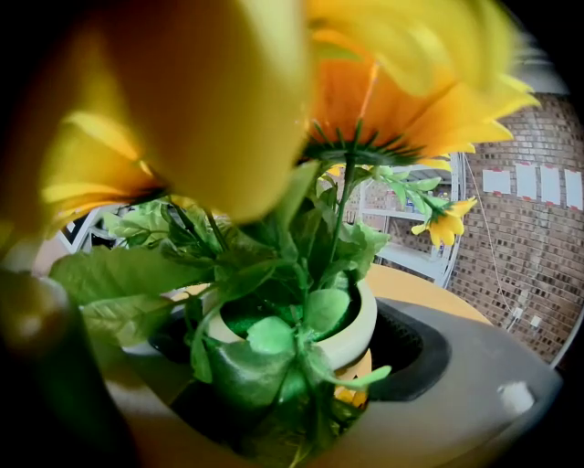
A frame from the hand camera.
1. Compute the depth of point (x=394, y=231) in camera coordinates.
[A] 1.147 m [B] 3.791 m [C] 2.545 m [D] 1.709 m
D
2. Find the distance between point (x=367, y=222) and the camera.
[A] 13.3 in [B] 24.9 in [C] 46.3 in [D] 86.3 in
D
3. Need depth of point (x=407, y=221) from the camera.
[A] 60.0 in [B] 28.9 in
A
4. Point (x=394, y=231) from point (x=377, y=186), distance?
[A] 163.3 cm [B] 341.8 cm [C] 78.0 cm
C
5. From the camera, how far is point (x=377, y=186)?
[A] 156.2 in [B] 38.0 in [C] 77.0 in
C
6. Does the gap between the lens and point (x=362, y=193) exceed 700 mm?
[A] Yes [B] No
A
